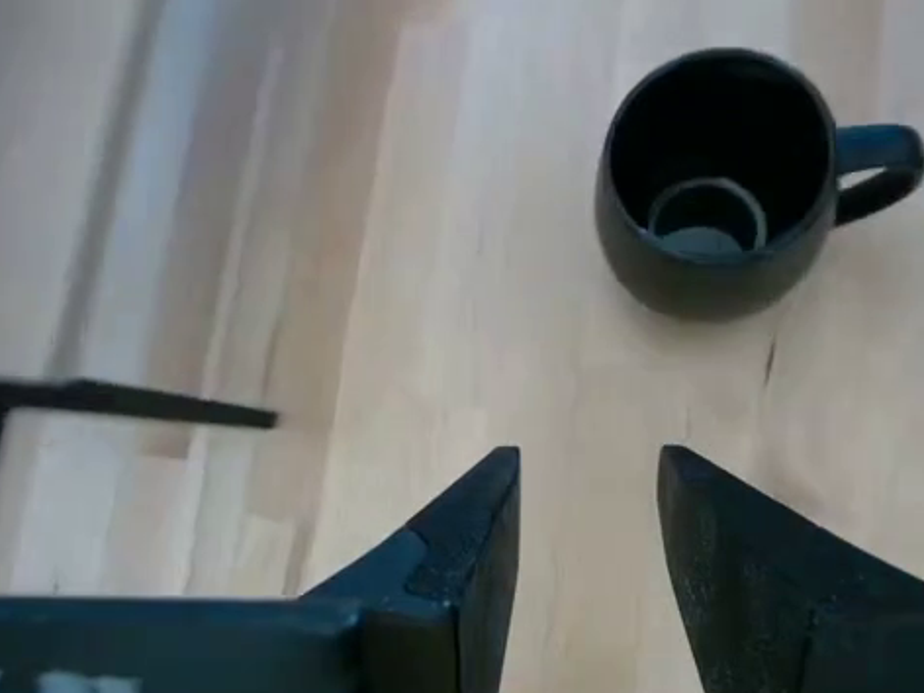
### how far to strafe and how far to raise or lower to aim at the handle near (872, 145)
A rough figure will do.
Right: 5 inches, up: 2 inches

### how far to strafe and how far to raise or lower to aim at the mug near (729, 155)
A rough figure will do.
Right: 3 inches, up: 2 inches

### The mug near (729, 155) — how far ahead of the fingertips along the approach axis? A rough figure will do.
Roughly 9 inches

### What's the approach-axis offset to the handle near (872, 145) from the fingertips? A rough figure will do.
Roughly 6 inches

